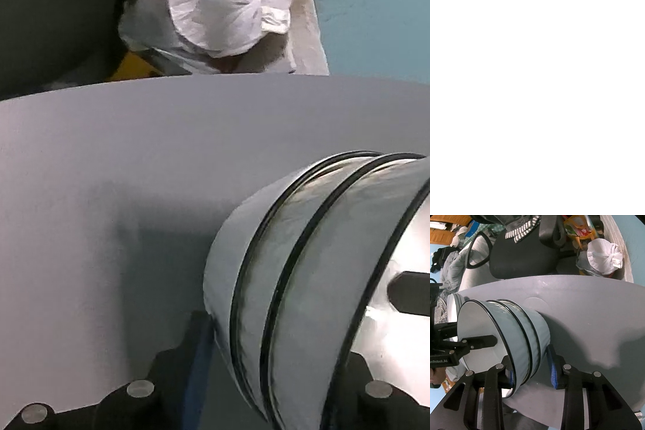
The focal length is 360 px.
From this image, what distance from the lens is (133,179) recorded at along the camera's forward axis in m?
0.135

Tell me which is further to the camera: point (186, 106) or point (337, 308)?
point (186, 106)

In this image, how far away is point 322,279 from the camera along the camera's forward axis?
7.7 centimetres

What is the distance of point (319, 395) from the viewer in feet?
0.221

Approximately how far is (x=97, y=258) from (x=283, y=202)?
7.3cm

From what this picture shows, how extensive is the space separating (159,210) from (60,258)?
43 mm

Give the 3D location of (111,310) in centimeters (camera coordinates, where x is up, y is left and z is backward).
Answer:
(-3.7, 4.1, -13.5)

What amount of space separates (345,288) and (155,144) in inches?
3.74

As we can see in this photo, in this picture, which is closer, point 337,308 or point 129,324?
point 337,308

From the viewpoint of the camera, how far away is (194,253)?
0.147 metres

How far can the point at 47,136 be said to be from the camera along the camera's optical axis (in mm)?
121

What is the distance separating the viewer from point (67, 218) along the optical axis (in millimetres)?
127

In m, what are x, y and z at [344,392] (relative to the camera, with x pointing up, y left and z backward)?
(-0.042, -0.030, -0.074)

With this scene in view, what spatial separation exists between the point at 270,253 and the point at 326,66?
1.667ft

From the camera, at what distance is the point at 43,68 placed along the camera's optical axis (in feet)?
1.072

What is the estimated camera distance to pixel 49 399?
0.125 m

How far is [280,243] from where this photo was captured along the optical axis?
9.5cm

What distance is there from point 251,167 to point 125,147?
5.4 cm

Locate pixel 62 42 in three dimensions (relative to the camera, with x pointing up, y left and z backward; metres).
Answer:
(0.179, 0.163, -0.321)

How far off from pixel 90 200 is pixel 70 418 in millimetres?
81

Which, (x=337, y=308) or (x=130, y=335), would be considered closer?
(x=337, y=308)
